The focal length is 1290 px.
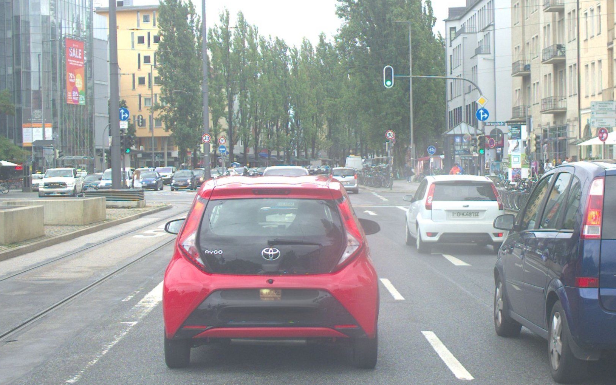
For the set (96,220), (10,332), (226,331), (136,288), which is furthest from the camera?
(96,220)

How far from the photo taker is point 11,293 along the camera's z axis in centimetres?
1571

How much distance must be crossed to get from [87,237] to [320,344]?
20601mm

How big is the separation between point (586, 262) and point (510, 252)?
14.9 meters

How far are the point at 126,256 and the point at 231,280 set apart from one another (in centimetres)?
1380

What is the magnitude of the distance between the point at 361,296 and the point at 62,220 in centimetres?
2456

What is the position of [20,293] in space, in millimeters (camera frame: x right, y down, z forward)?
(-3475, 1211, 15671)

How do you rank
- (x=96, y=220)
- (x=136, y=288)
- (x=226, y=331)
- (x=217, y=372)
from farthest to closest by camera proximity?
(x=96, y=220), (x=136, y=288), (x=217, y=372), (x=226, y=331)

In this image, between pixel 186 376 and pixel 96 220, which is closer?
pixel 186 376

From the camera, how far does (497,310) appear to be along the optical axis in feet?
46.3

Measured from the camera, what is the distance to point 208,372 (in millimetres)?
9496

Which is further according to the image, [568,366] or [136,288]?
[136,288]

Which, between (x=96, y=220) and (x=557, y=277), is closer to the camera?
(x=557, y=277)

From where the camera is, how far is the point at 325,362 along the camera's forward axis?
9.98 metres

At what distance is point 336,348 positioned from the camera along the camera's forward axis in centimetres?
930

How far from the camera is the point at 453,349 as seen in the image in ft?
36.1

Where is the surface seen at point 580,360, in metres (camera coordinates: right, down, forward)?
(1.82, 1.12, 8.67)

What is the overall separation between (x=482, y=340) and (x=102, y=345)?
3.40 meters

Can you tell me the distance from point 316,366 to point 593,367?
229 cm

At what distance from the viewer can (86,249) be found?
82.0 ft

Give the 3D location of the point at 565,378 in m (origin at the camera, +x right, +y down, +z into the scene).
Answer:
(1.87, 1.34, 9.41)

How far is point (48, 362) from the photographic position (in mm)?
10039

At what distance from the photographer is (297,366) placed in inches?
391
